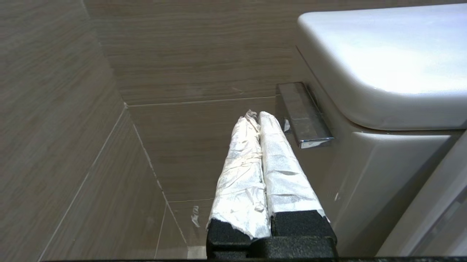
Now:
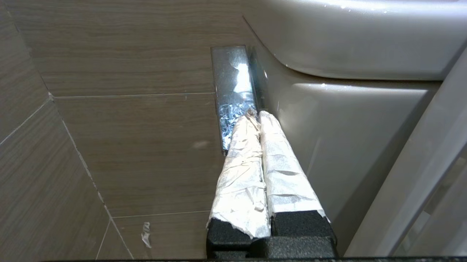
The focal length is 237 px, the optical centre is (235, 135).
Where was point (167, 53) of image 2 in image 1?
[221, 67]
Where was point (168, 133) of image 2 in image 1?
[219, 132]
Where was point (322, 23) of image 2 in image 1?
[375, 97]
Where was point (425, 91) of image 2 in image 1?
[449, 136]
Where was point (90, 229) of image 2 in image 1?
[154, 211]
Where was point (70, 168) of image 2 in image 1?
[140, 163]
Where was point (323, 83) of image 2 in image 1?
[373, 132]
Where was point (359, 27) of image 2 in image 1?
[401, 102]
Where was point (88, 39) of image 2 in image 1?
[158, 59]
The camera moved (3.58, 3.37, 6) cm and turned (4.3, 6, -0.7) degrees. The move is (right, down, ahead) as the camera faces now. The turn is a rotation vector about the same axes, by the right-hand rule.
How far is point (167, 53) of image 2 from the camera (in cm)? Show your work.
Same point in image 1: (221, 67)
Lens distortion: small
With the camera's turn undone = (221, 67) rotated by (-4.3, -6, 0.7) degrees = (197, 85)
Parallax in y = 85 − 53 = 32 px
Pixels from centre = 85 − 135 = -50 px
Depth = (focal length × move down − pixels from centre × move ahead) ÷ parallax = (237 × 3.37 − (-50) × 6) ÷ 32 = (798.69 − (-300)) ÷ 32 = 1098.69 ÷ 32 = 34.3 cm
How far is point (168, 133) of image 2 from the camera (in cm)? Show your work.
Same point in image 1: (219, 132)
Lens distortion: small
With the camera's turn undone = (219, 132) rotated by (-4.3, -6, 0.7) degrees = (194, 150)
Parallax in x = 194 − 168 = 26 px
Pixels from centre = 194 − 235 = -41 px
Depth = (focal length × move right − pixels from centre × move ahead) ÷ parallax = (237 × 3.58 − (-41) × 6) ÷ 26 = (848.46 − (-246)) ÷ 26 = 1094.46 ÷ 26 = 42.1 cm
